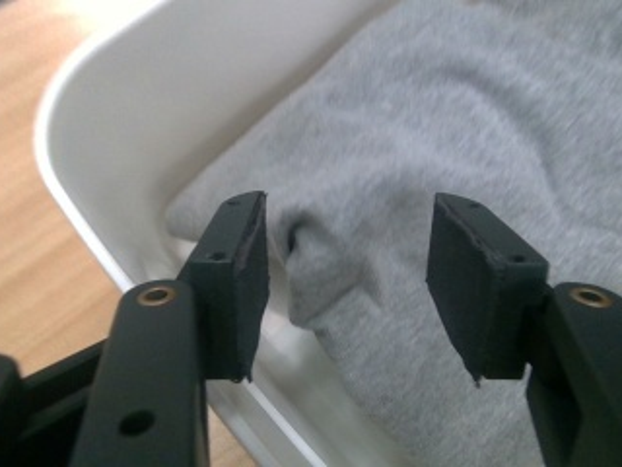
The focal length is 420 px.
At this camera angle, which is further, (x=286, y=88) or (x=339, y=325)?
(x=286, y=88)

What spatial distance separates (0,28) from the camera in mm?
255

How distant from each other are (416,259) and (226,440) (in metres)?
0.10

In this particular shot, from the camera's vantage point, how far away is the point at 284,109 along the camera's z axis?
0.536ft

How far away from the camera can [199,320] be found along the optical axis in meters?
0.07

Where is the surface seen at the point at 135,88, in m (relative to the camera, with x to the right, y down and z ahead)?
(-0.057, -0.047, 0.137)

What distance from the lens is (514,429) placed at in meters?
0.14

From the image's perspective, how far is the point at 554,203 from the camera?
145 millimetres

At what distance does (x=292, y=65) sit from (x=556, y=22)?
11.0 centimetres

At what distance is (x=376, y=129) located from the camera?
0.15 metres

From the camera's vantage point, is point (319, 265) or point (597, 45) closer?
point (319, 265)

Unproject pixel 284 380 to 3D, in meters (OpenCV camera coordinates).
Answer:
(-0.011, 0.060, 0.174)

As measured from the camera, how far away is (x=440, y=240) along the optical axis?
9.9 cm

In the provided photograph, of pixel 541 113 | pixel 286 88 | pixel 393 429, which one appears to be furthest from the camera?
pixel 286 88

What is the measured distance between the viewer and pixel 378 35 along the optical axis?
6.66 inches

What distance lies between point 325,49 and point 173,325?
0.15m

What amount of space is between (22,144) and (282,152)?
15.5 centimetres
